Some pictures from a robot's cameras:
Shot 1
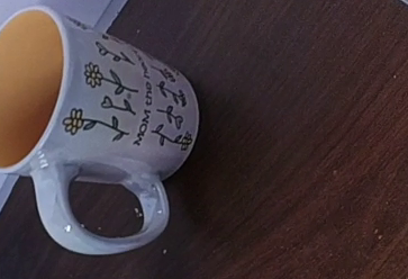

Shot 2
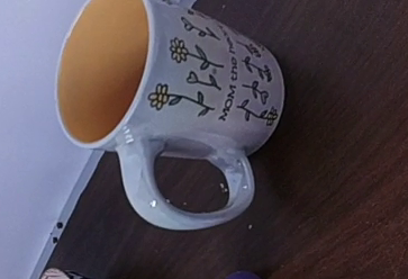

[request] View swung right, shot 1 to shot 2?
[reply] no
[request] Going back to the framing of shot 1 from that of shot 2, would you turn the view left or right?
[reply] right
